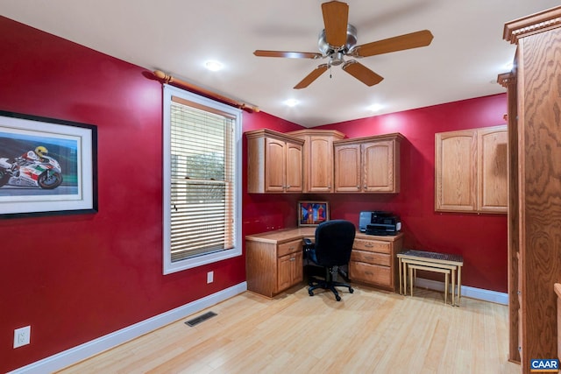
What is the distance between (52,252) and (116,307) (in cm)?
71

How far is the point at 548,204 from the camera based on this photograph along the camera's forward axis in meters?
1.20

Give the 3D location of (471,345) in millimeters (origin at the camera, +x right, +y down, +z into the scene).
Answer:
(1663, 1384, 2275)

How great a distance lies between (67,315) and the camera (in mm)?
2029

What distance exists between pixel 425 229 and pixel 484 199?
78 cm

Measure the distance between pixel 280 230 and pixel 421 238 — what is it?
6.57 ft

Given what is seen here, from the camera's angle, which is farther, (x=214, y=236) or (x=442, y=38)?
(x=214, y=236)

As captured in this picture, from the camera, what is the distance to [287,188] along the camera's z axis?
3.81 metres

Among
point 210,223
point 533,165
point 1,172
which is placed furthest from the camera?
point 210,223

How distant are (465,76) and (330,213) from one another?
2.60 metres

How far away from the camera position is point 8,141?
5.81 ft

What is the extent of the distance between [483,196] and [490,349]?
5.64 ft

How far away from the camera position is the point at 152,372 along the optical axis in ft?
6.41

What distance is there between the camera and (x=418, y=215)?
144 inches

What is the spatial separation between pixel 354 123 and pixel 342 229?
197cm

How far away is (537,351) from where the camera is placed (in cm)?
123

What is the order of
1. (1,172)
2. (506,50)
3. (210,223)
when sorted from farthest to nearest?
(210,223) → (506,50) → (1,172)

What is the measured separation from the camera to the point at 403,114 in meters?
3.82

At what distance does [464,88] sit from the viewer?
3012mm

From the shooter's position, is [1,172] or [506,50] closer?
[1,172]

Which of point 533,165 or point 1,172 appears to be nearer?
point 533,165

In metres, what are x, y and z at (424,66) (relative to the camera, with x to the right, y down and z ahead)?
(1.35, -1.14, 2.45)

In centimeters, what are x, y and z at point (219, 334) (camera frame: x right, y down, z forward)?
(-58, 139, 247)
